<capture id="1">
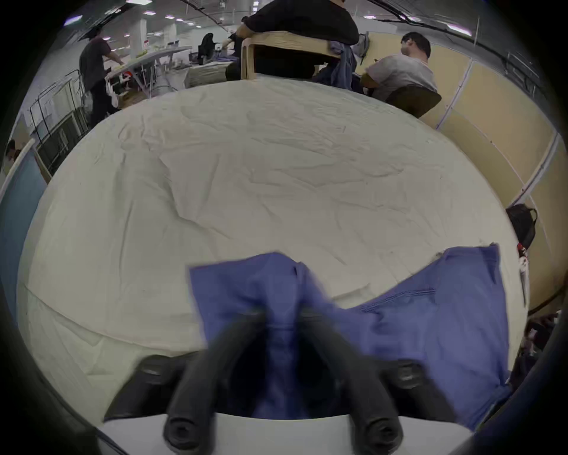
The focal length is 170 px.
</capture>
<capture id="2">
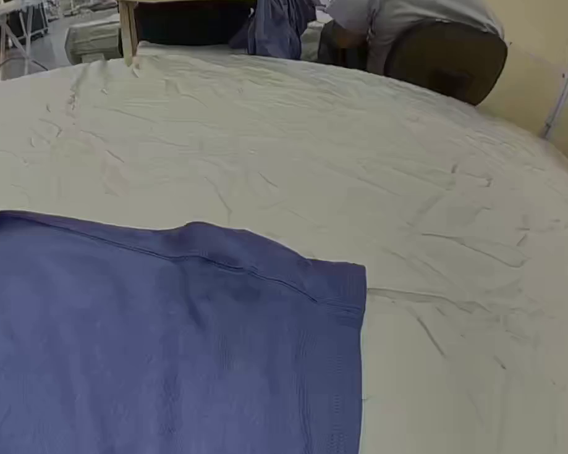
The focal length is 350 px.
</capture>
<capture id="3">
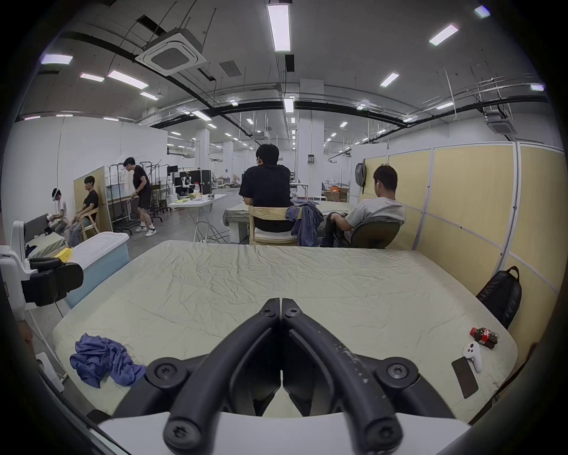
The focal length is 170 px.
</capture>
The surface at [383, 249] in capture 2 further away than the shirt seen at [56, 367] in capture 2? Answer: Yes
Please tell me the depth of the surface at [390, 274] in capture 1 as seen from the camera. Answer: The surface at [390, 274] in capture 1 sits 12.9 cm from the camera.
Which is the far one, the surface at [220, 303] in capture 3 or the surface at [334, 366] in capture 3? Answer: Depth comparison of the surface at [220, 303] in capture 3 and the surface at [334, 366] in capture 3: the farther is the surface at [220, 303] in capture 3.
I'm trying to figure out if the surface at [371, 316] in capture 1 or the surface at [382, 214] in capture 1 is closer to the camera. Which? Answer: Between the surface at [371, 316] in capture 1 and the surface at [382, 214] in capture 1, the one more in the foreground is the surface at [371, 316] in capture 1.
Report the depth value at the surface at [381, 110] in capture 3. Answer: The camera sees the surface at [381, 110] in capture 3 at a depth of 500.8 cm.
